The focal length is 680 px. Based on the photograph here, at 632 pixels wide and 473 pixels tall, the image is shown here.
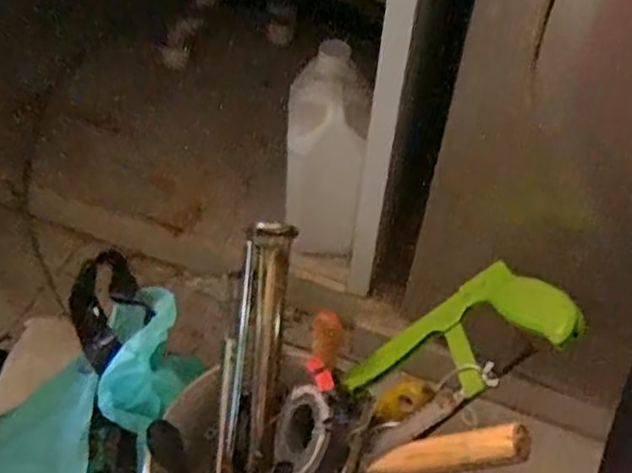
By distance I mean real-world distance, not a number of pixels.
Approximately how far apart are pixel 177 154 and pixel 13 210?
0.23 meters

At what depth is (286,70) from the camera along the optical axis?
0.78 m

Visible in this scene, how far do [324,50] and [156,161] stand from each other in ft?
0.90

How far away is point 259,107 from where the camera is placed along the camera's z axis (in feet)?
2.69

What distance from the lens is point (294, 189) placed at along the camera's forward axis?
779mm

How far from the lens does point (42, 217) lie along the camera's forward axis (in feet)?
3.01

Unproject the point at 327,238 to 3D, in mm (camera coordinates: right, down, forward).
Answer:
(14, 3, 827)

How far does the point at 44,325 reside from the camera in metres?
0.83

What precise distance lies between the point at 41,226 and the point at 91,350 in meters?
0.33

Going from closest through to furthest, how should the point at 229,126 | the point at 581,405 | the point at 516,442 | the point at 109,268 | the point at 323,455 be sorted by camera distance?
1. the point at 516,442
2. the point at 323,455
3. the point at 109,268
4. the point at 581,405
5. the point at 229,126

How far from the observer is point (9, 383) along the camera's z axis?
78.8cm

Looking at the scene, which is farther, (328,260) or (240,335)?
(328,260)

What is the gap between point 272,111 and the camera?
0.81 meters

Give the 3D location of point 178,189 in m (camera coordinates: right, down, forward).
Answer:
(-0.179, -0.061, 0.892)

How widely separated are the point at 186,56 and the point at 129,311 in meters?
0.32

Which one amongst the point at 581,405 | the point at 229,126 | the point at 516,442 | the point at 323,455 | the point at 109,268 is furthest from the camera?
the point at 229,126

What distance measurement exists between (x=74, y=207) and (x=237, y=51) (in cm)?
31.5

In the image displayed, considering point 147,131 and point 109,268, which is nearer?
point 109,268

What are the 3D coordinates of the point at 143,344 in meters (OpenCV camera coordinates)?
(-0.152, 0.095, 0.604)

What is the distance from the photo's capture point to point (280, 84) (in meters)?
0.79

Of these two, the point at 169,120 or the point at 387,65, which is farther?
the point at 169,120

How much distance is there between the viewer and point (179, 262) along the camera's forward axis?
3.061ft
